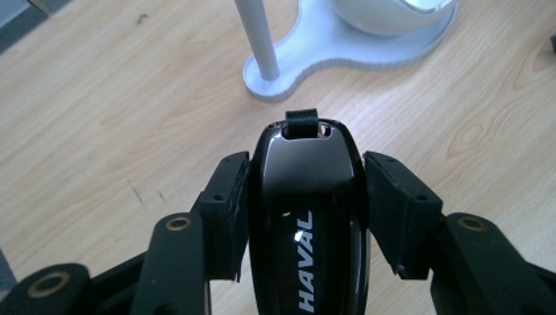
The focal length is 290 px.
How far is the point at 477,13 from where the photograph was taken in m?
0.306

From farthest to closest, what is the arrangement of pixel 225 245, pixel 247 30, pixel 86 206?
1. pixel 86 206
2. pixel 247 30
3. pixel 225 245

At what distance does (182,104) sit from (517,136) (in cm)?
34.1

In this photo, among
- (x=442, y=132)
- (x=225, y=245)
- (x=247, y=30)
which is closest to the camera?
(x=225, y=245)

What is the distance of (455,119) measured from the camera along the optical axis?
28.1 cm

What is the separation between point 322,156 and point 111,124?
311mm

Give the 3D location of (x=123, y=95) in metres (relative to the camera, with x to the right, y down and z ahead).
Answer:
(-0.182, -0.073, 0.334)

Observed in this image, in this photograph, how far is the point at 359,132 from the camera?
290mm

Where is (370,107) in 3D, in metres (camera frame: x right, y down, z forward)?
(0.096, -0.052, 0.295)

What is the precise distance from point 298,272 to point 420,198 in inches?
1.73

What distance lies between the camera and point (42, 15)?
115.0 cm

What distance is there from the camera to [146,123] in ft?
1.055

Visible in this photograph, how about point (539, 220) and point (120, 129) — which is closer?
point (539, 220)

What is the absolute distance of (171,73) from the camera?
33.4 centimetres

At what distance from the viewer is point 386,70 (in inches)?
11.87

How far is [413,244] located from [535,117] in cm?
29.6

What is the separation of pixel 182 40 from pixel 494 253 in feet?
1.196

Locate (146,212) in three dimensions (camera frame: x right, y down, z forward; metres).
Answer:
(-0.136, 0.058, 0.296)

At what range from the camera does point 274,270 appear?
0.302ft

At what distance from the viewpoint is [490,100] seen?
281 millimetres

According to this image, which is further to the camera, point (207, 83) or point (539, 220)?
point (207, 83)

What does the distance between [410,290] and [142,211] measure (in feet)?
0.879

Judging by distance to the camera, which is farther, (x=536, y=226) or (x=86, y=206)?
(x=86, y=206)
